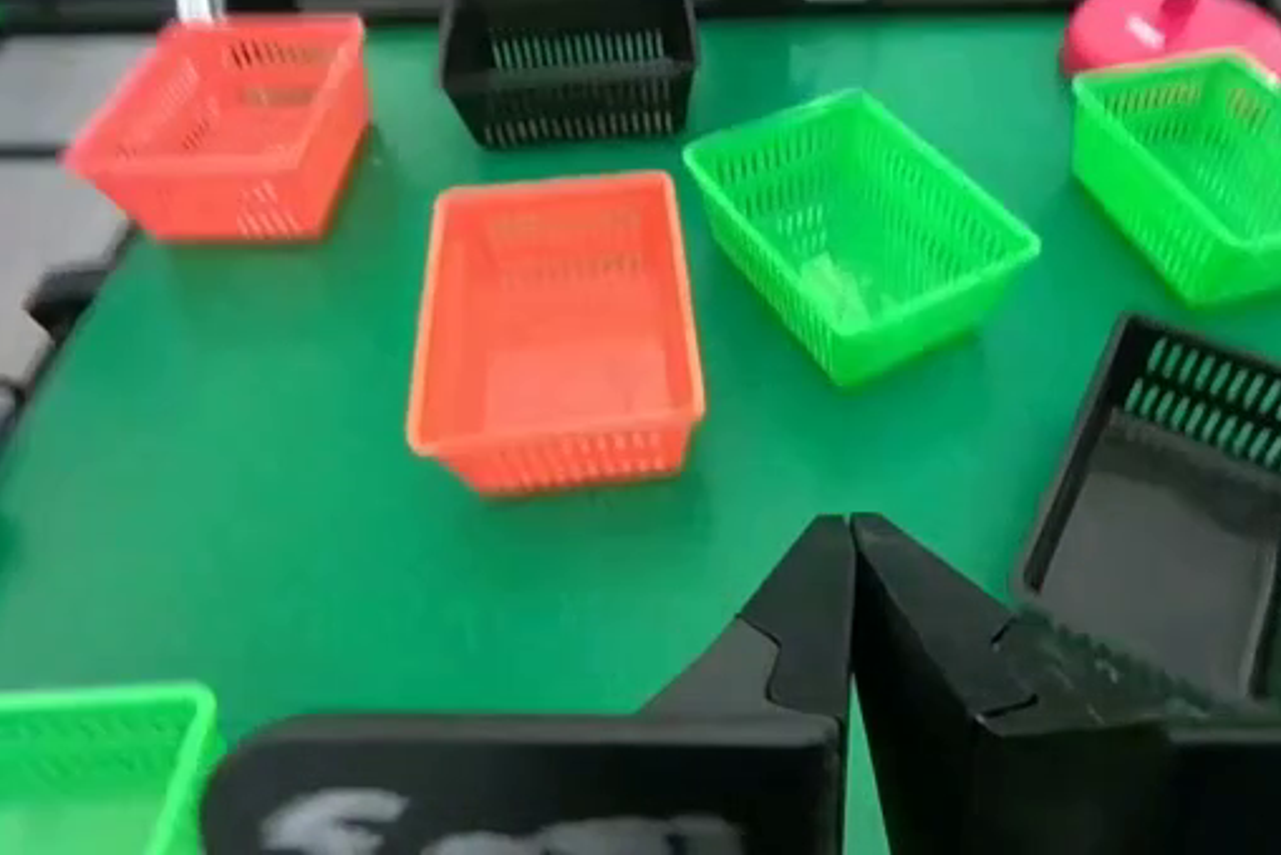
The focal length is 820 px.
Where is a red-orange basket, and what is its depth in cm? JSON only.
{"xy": [556, 402], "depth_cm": 36.9}
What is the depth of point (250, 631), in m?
0.304
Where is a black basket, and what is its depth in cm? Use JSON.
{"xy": [1211, 525], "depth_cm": 33.2}
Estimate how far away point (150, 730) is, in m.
0.244
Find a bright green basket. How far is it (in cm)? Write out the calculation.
Pixel: (866, 235)
Edge pixels: (761, 296), (934, 149)
Span in pixels = sqrt((934 - 761)^2 + (296 - 149)^2) = 227 px
Real span ≈ 11.2 cm
Distance from the camera = focal length * real span / span in pixels = 820 * 11.2 / 227 = 40.5 cm
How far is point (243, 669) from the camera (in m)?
0.296
